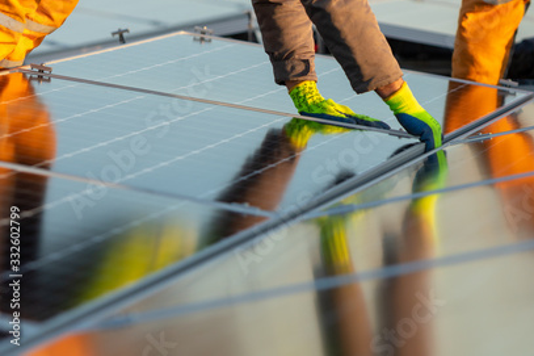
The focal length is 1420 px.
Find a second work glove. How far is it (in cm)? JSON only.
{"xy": [327, 107], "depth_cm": 292.1}
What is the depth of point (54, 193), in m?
2.35
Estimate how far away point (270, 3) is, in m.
2.96
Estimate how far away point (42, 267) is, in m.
2.10
